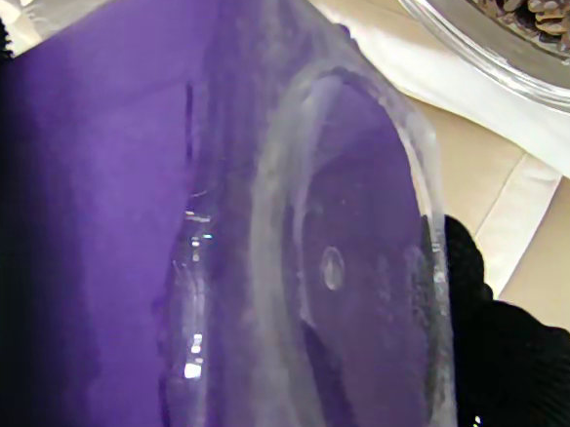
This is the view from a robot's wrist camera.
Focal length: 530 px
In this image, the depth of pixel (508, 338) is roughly 11.4 cm.
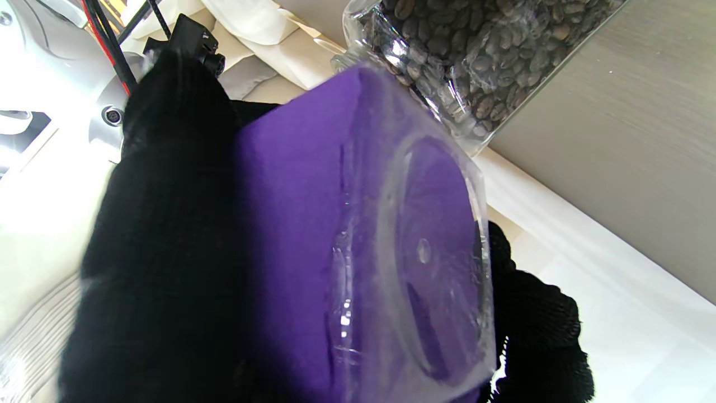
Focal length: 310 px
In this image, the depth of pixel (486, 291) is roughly 10.0 cm.
